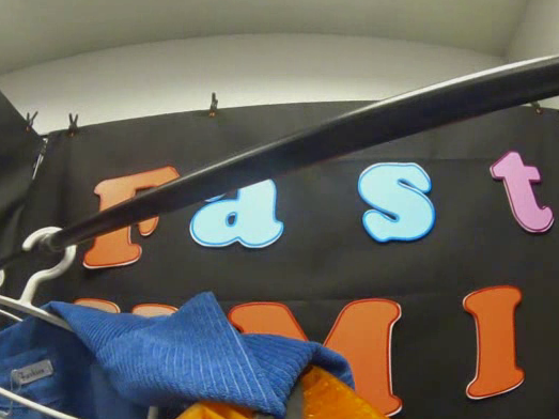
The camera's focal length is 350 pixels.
the rail at (398,121) depth (from camera):
143 millimeters
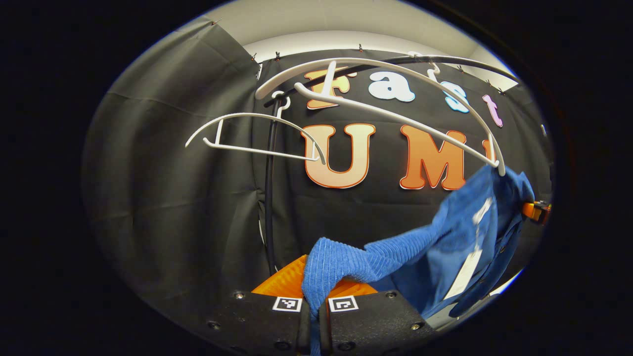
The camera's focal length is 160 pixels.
the spot at pixel (283,207) depth (from camera):
746 millimeters
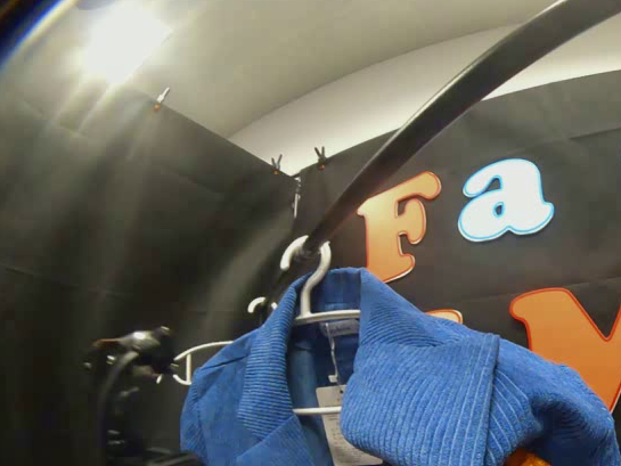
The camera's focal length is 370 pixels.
the rail at (539,37) depth (from camera):
108 millimeters
